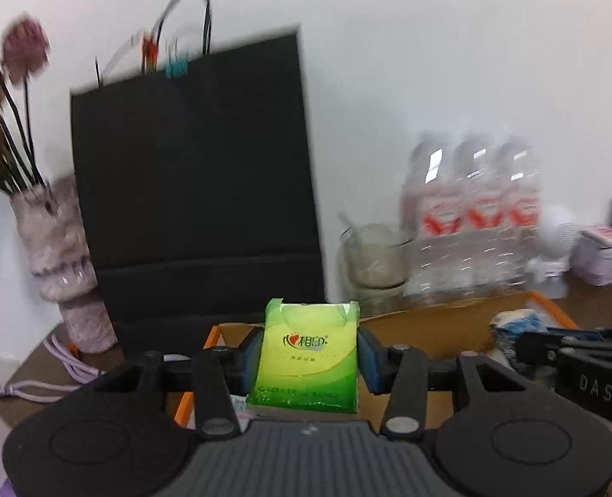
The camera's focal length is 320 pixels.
From where the picture was taken, the spot at (x=179, y=14) is about two hundred eighty-nine millimetres away.
From the lens, the spot at (x=471, y=197) is about three hundred thirty-four millimetres away.
From where the picture was taken, the spot at (x=213, y=419) is about sixty millimetres away.
The image puts the spot at (x=540, y=150) at a depth of three hundred fifty millimetres.
